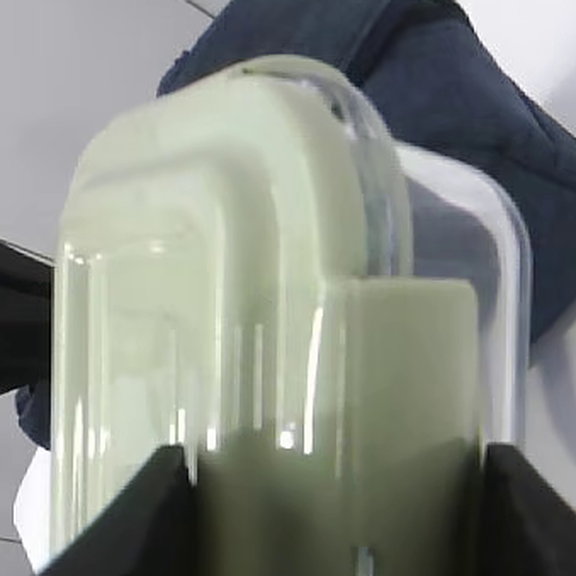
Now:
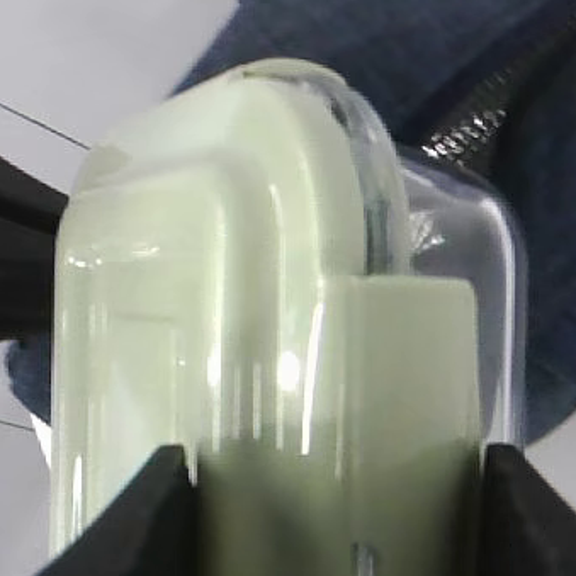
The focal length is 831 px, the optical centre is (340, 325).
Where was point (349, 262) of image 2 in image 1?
moved
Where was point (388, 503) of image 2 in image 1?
moved
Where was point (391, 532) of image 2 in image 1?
moved
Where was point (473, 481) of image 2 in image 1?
on the gripper
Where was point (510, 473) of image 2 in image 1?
on the gripper
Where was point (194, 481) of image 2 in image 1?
on the gripper
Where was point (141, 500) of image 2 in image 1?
on the gripper
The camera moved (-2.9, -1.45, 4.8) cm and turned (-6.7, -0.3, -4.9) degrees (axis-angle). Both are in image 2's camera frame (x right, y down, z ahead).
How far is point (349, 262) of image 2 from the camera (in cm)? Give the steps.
Match in image 1: it moved, so can't triangulate
Estimated depth: about 9.7 cm
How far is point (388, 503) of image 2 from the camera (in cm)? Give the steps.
Match in image 1: it moved, so can't triangulate
Estimated depth: about 9.6 cm
